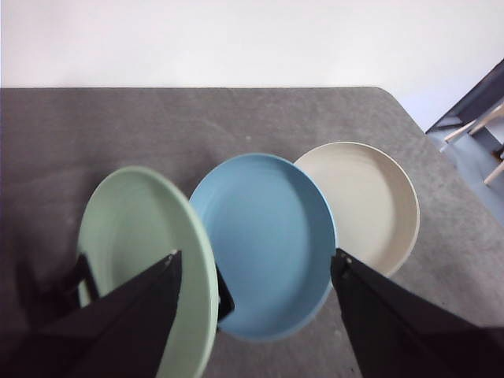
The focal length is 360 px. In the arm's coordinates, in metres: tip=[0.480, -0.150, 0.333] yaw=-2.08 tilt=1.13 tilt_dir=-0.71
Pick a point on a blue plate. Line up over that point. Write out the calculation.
Blue plate: at (264, 245)
Going straight down, the gripper lands: below the picture
Gap right in the picture ≈ 0.096 m
Gap up in the picture ≈ 0.159 m
Picture right, in the arm's axes = (cos(yaw), sin(yaw)) = (cos(-2.08), sin(-2.08)) = (-0.487, -0.873)
Picture up, in the arm's axes = (-sin(yaw), cos(yaw)) = (0.873, -0.487)
Move = gap right * picture right + gap up * picture up = 0.096 * (-0.487, -0.873) + 0.159 * (0.873, -0.487) = (0.092, -0.161) m
Goal = tip + move = (0.480, -0.150) + (0.092, -0.161) = (0.572, -0.311) m
Distance to move = sqrt(0.092^2 + (-0.161)^2) = 0.185 m
Lined up before the move (within 0.02 m)? 0.185 >= 0.02, so no
